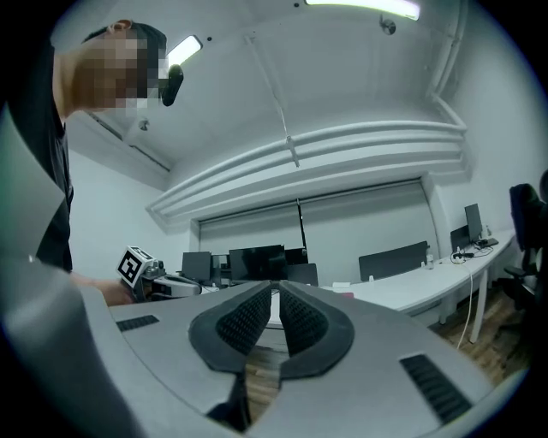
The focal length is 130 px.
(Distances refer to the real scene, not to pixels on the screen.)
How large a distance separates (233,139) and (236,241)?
1.713 meters

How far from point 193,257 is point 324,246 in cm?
171.0

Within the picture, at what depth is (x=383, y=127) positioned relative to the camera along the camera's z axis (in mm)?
794

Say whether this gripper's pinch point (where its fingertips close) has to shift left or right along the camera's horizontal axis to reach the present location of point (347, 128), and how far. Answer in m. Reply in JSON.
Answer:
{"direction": "right", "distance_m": 0.601}

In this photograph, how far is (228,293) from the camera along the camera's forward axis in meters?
0.077

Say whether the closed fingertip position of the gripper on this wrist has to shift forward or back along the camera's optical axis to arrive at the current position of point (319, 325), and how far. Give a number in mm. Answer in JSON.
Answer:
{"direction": "back", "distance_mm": 48}

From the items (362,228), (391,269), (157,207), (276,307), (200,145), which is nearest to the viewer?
(276,307)

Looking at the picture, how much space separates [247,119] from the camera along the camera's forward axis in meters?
1.814

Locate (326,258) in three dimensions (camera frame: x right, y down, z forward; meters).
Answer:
(0.584, 0.472, 1.400)

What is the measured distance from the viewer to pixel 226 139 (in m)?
2.021

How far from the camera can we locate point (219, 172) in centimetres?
128.4

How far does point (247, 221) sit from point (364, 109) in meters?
2.476

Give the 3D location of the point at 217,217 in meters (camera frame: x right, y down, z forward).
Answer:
(-0.972, -0.004, 2.023)

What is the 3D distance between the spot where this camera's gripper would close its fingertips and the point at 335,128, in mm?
1234

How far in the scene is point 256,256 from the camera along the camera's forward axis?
1.215m

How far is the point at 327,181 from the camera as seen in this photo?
4.542 feet

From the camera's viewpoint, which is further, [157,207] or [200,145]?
[200,145]

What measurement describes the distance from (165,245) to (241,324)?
9.900 feet

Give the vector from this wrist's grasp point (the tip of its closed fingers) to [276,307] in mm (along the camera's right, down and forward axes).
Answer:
(14, 597, 721)

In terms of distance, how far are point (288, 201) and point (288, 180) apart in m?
0.282

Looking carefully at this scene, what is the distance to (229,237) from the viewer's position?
189.3 centimetres

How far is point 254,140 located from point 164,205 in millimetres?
1885

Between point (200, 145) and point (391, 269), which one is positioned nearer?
point (391, 269)

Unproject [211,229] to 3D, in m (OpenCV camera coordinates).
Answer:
(-1.098, 0.199, 2.048)

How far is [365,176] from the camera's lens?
1.253 metres

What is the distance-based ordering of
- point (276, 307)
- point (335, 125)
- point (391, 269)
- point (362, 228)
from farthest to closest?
point (335, 125)
point (362, 228)
point (391, 269)
point (276, 307)

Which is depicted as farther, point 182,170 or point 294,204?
point 182,170
